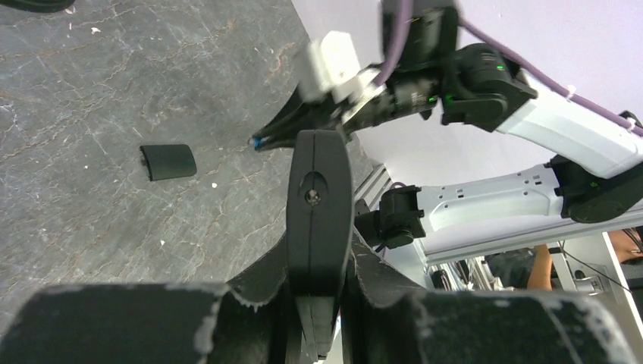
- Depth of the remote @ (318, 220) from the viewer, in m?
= 0.069
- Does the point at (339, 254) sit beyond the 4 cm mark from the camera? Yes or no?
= Yes.
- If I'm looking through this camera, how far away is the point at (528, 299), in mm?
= 33
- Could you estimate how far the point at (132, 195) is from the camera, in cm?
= 31.5
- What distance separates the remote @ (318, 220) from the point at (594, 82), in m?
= 0.800
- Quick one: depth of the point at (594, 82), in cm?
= 63.4
